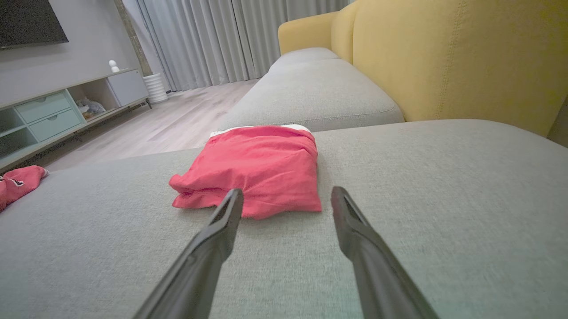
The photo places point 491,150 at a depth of 0.3 m.
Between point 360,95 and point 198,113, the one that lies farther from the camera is point 198,113.
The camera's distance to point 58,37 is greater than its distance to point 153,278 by 1.8 m.
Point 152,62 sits 3.2 m from the camera.
